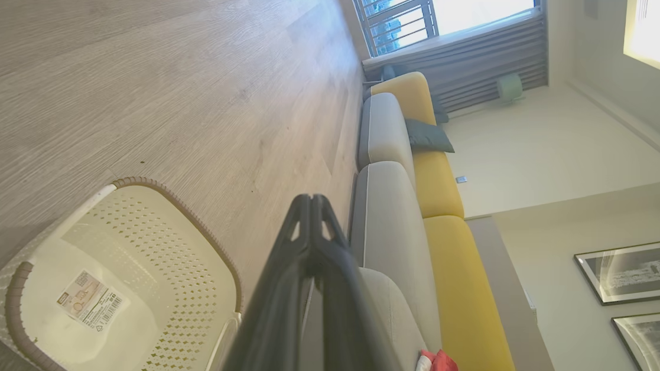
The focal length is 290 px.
[request] Measure the wood floor located at (120, 52) to point (454, 126), straight line.
[reply] 12.5 feet
[request] How far away from the viewer does the wood floor located at (120, 52) sit?
[reply] 1.8 feet
[request] Does the empty basket located at (167, 247) appear deeper in the image than the grey seat located at (386, 224)?
[reply] no
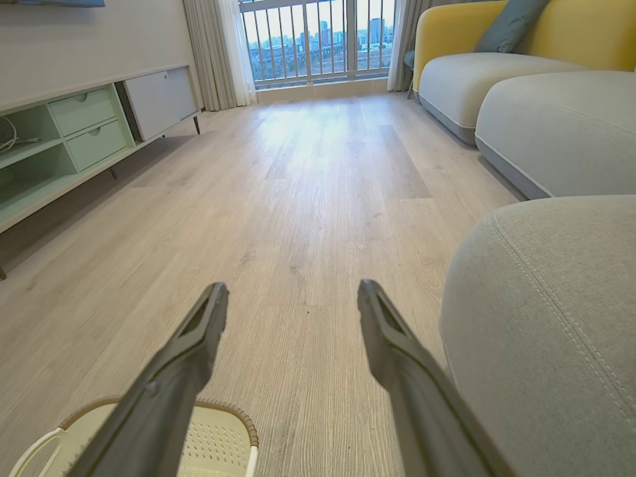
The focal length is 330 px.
[request] Measure point (87, 136) to the seat located at (542, 311), straight line.
[reply] 5.7 feet
[request] How far away from the viewer does point (389, 139) sit?
[reply] 6.8 feet
[request] Does point (456, 344) appear deeper in the image than the seat located at (542, 311)?
[reply] yes
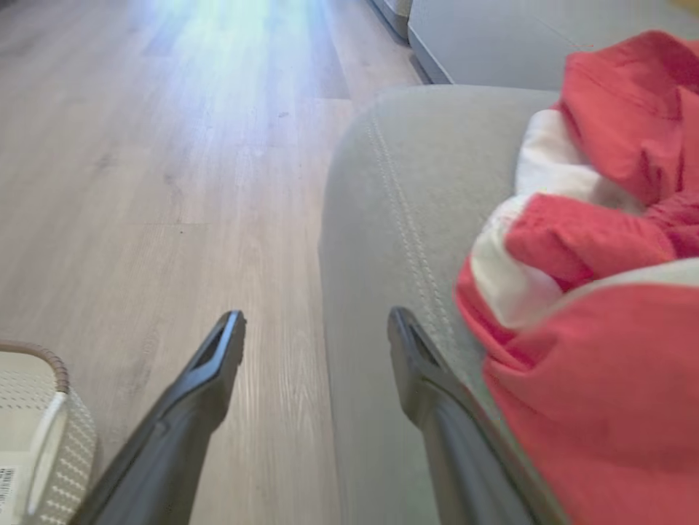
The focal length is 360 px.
[request] Measure point (1, 283) to point (115, 190), straight line.
[reply] 1.0 feet
[request] How far away from the viewer does point (1, 283) sit?
[reply] 1.9 feet
[request] Does point (556, 439) appear deeper in the image than point (63, 82)?
[reply] no
